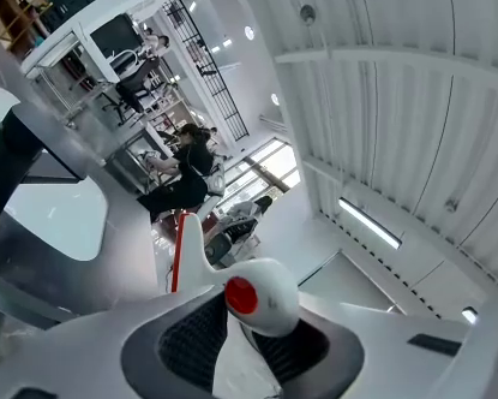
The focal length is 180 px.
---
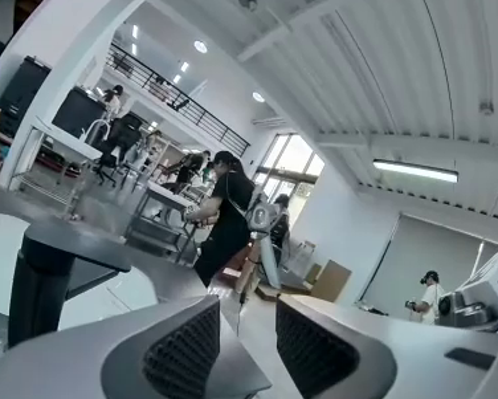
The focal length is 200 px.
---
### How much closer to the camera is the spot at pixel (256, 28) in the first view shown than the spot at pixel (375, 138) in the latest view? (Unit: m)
0.68 metres

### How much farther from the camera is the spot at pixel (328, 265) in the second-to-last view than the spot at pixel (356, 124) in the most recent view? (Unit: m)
1.44 metres

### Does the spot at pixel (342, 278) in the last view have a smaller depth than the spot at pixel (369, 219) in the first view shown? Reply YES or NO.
NO

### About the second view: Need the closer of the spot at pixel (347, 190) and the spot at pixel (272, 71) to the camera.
the spot at pixel (272, 71)

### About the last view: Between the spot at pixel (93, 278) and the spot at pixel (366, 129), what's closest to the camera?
the spot at pixel (93, 278)

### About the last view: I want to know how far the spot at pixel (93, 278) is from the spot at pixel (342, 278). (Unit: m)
4.44 metres

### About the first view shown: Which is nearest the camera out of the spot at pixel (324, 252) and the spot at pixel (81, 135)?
the spot at pixel (81, 135)

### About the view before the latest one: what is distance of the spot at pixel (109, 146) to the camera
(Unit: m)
1.88 metres

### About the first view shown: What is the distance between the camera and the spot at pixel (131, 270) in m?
0.37 metres

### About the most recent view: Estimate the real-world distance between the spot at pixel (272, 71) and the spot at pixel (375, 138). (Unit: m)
1.73 metres

